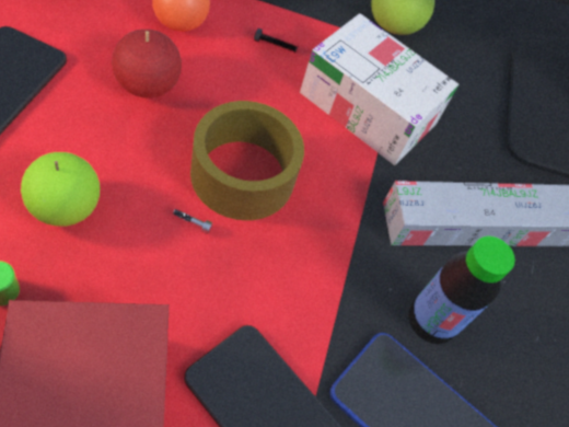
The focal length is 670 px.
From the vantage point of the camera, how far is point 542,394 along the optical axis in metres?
0.55

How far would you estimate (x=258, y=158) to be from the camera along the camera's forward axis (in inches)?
24.56

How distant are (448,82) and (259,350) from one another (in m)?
0.31

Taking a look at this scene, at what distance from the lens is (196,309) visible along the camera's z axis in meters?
0.54

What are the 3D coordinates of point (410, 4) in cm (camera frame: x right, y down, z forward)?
(13.1, -21.6, 69.5)

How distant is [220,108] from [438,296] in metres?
0.24

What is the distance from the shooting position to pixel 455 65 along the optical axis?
28.95 inches

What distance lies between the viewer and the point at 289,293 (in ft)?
1.83

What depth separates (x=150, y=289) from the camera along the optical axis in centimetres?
53.8

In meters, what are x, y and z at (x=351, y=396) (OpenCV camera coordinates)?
(0.051, 0.139, 0.514)

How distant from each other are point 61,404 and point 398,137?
367mm

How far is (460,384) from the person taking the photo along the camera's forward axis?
0.54m

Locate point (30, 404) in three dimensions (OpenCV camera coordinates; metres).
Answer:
(-0.155, 0.116, 0.412)

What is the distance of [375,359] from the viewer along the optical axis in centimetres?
53.3

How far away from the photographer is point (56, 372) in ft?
1.39
